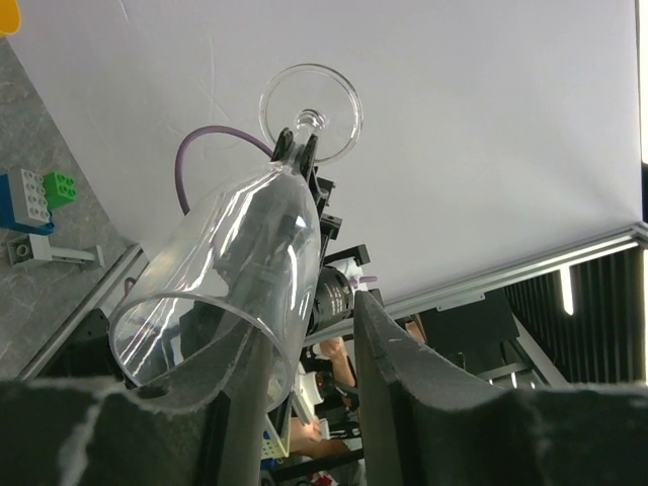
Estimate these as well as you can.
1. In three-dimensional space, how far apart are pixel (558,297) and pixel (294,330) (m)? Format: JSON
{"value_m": 4.405}
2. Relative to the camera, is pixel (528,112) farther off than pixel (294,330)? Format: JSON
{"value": true}
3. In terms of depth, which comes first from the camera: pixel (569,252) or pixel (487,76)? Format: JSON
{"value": "pixel (487,76)"}
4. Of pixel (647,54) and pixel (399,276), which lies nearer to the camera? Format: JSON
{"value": "pixel (399,276)"}
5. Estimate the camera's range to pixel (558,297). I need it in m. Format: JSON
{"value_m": 3.954}
